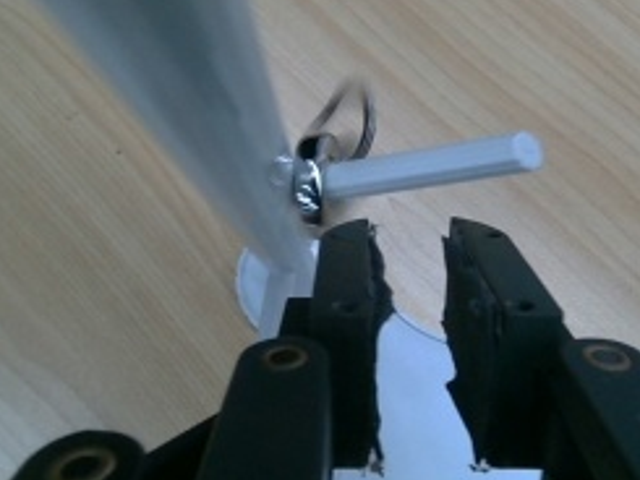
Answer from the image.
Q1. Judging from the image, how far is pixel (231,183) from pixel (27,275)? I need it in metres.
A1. Approximately 0.206 metres.

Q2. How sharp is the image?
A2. Somewhat blurry

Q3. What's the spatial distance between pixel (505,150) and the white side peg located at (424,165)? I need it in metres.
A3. It comes to 0.016 metres.

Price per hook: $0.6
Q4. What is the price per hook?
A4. $0.6

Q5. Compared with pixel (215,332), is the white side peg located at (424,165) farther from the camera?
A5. no

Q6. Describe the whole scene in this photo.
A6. A black two-fingered gripper reaches in from the bottom of the view toward a pale stand with an upright post and a round base. A peg sticks out from the post, and a shiny metal item with a loop hangs on it near the post. Everything is set against a light wood-grain surface.

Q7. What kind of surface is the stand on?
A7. It is on a light brown surface with a wood-grain pattern.

